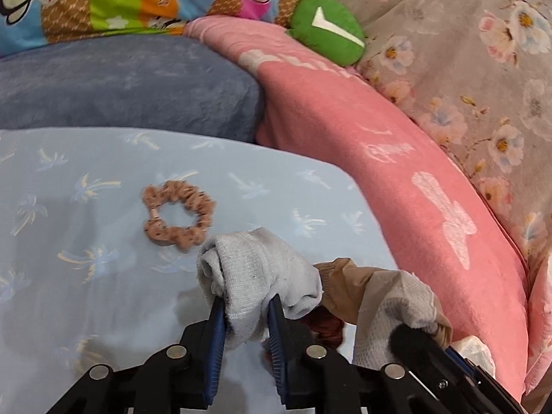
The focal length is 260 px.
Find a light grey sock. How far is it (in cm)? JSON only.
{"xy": [246, 268], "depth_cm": 11.5}
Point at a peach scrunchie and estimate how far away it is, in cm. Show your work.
Position in the image: (197, 202)
Edges: (144, 203), (212, 224)
Size in pixels = √((212 − 144)² + (224 − 203)²) = 71 px
Physical size ≈ 7.2 cm
Depth = focal length × physical size ÷ size in pixels = 260 × 7.2 ÷ 71 = 26.4 cm
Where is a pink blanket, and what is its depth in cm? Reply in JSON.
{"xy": [440, 230], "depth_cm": 37.8}
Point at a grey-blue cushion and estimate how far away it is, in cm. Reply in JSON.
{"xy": [150, 82], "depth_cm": 41.5}
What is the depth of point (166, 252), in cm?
23.0
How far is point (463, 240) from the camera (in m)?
0.416
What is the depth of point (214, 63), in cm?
54.6
